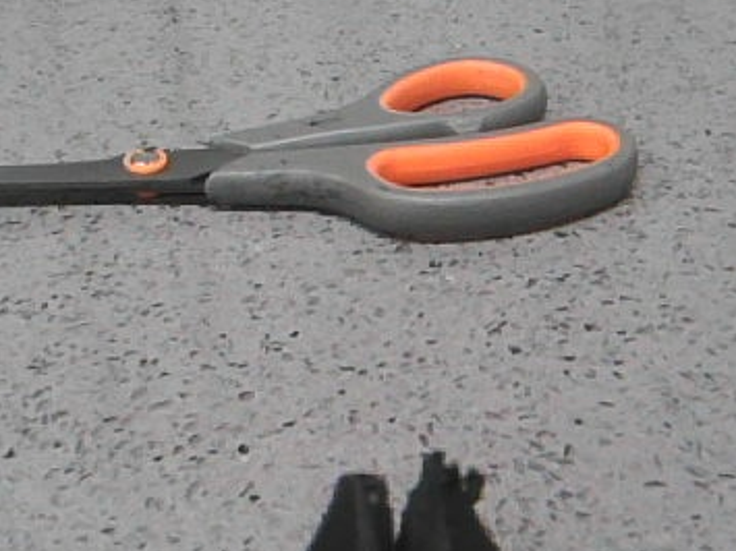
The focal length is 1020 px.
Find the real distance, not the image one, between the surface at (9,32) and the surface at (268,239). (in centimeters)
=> Straight-line distance, the surface at (9,32) to the surface at (268,239): 15.6 centimeters.
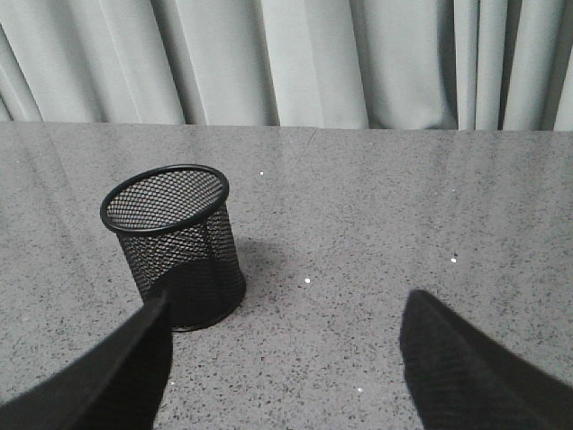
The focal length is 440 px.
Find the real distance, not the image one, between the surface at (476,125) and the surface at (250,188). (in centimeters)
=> Straight-line distance, the surface at (476,125) to the surface at (250,188): 31.0 centimeters.
